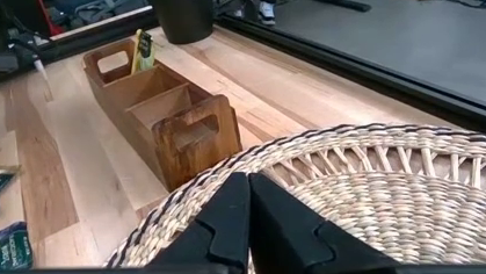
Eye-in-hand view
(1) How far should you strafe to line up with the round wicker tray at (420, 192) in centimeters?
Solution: 13.4 cm right.
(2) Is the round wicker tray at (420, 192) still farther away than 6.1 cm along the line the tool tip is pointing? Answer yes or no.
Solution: Yes.
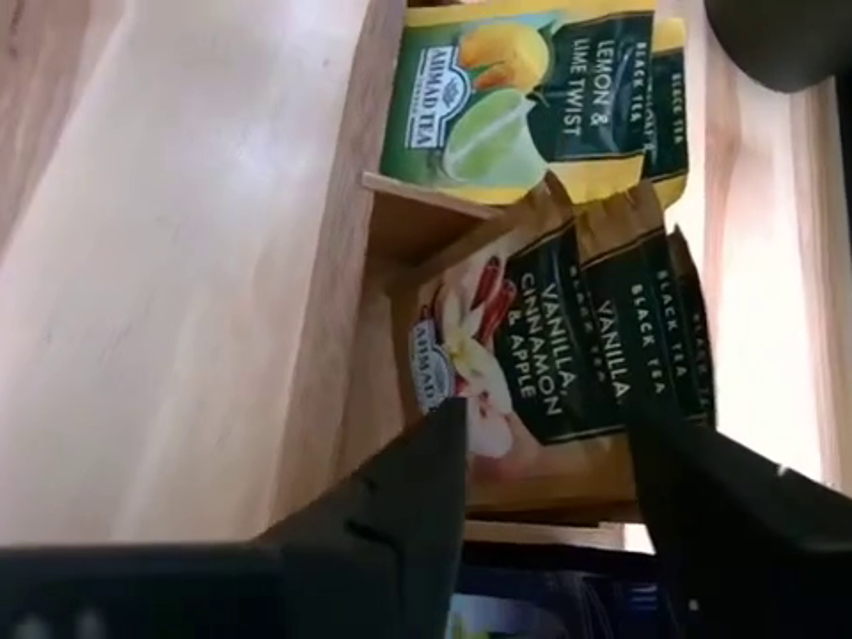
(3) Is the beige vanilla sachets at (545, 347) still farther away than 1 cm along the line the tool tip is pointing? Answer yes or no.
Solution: Yes.
